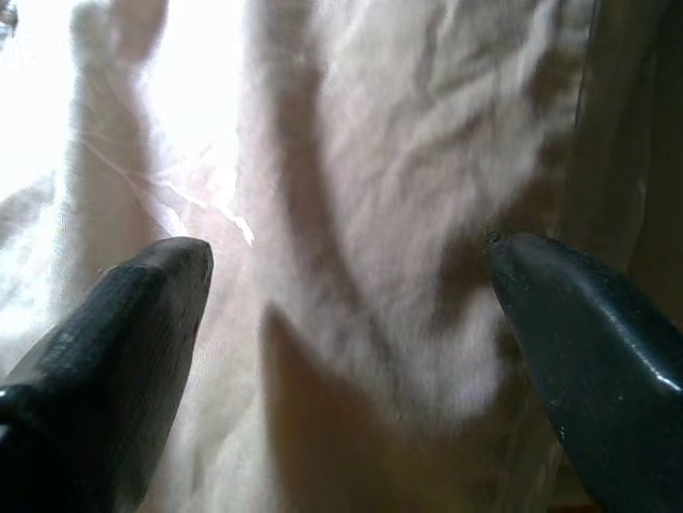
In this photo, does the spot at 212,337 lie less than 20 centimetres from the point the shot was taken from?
yes

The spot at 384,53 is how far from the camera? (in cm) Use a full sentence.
The range from the camera to the spot at 384,53 is 12.3 centimetres.

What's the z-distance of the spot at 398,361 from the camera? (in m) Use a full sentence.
The camera is separated from the spot at 398,361 by 0.106 metres.

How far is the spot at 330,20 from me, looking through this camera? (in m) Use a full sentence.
The z-distance from the camera to the spot at 330,20 is 0.132 metres.

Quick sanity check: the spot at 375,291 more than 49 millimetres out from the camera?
yes

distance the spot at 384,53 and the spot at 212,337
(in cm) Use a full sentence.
The spot at 212,337 lies at a distance from the spot at 384,53 of about 9.5 centimetres.

